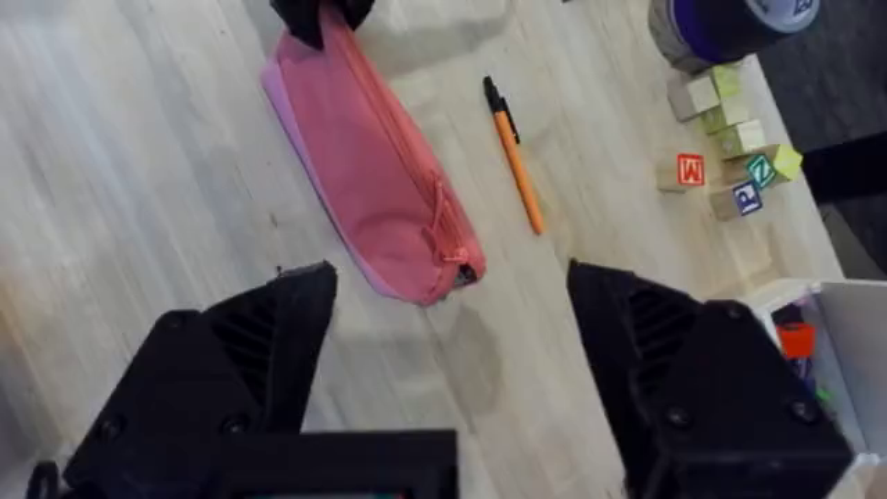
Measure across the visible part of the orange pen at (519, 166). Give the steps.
Real span ~ 14.4 cm
Opposite edges: (489, 77), (541, 232)
Apparent span = sqrt((541 - 489)**2 + (232 - 77)**2) = 163 px
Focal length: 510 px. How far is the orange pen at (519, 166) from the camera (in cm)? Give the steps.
Distance from the camera = focal length * real span / apparent span = 510 * 14.4 / 163 = 45.1 cm
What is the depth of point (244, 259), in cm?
38.3
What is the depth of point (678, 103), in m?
0.499
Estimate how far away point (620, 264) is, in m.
0.476
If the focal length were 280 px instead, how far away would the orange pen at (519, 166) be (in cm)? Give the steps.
Distance from the camera = focal length * real span / apparent span = 280 * 14.4 / 163 = 24.7 cm
